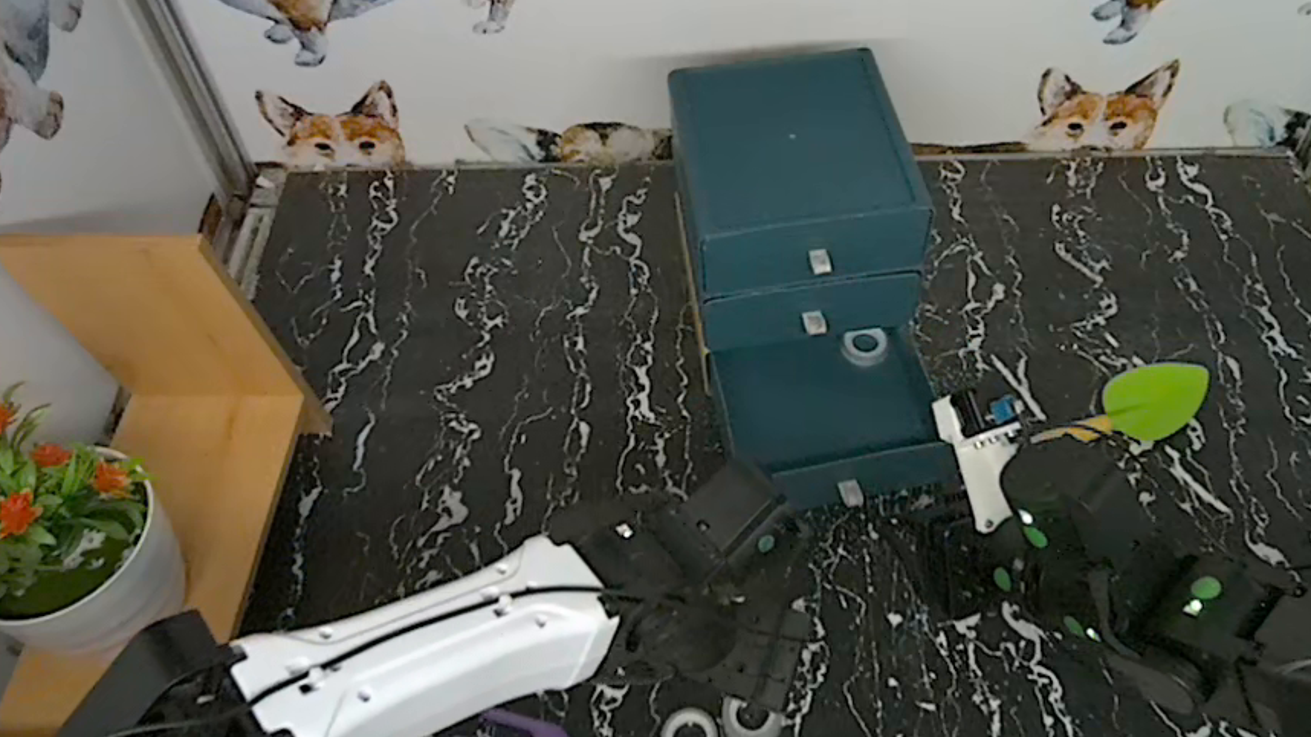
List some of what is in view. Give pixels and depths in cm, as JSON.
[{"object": "potted red flower plant", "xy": [74, 549], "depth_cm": 76.1}, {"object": "teal drawer cabinet", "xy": [804, 207], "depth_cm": 89.3}]
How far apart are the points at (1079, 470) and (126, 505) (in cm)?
62.5
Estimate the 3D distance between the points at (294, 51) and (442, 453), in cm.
44.5
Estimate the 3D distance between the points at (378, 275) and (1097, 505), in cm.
78.3
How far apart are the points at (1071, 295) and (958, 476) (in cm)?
44.0
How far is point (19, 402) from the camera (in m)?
0.743
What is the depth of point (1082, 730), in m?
0.856
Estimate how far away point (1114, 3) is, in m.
1.146
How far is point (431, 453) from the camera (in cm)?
102.2
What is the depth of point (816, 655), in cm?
89.7
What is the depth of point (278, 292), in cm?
113.3
